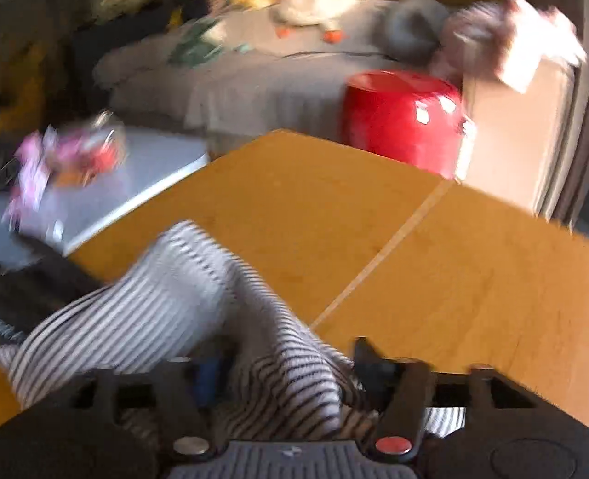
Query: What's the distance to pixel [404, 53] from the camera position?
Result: 1149 mm
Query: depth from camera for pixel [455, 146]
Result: 576 mm
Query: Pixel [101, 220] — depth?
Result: 593 mm
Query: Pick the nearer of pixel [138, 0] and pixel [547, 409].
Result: pixel [547, 409]
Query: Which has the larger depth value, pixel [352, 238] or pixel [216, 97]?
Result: pixel [216, 97]
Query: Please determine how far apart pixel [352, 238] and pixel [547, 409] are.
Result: 243 mm
